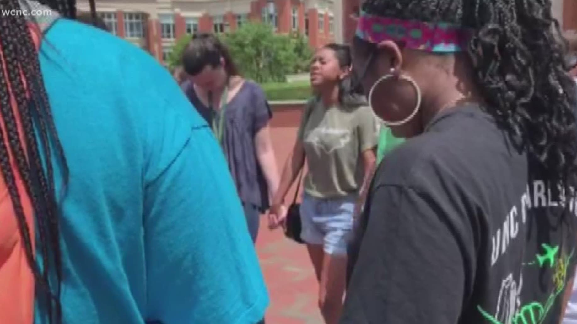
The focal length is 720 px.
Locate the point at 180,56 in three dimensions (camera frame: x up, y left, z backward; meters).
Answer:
(0.86, 0.87, -5.85)

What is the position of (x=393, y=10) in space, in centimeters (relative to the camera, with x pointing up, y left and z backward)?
(29, -20, -137)

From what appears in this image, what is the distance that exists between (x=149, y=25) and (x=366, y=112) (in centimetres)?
127

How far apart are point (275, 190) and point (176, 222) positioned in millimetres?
3370

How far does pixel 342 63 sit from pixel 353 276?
284 centimetres

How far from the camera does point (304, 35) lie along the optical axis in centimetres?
380

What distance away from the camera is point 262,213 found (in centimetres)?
447

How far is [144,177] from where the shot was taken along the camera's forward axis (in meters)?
0.96

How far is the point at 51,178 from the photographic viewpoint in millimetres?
928

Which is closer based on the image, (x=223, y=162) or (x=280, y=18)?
(x=223, y=162)

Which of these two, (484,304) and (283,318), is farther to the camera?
(283,318)

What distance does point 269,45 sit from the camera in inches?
518

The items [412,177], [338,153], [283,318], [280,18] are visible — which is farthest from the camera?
[283,318]

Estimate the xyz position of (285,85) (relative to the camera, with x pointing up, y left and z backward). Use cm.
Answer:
(161, 6, -1523)

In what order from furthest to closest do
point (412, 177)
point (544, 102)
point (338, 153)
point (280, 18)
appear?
point (338, 153)
point (280, 18)
point (544, 102)
point (412, 177)

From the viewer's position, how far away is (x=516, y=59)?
1.33 m

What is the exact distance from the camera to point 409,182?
3.80 feet

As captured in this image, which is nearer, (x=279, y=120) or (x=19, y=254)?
(x=19, y=254)

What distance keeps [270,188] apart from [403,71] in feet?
9.93

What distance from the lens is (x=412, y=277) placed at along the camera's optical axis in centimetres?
116

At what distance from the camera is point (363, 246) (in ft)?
3.95

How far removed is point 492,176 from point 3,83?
0.77 m

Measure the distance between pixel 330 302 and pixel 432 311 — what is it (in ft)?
8.80
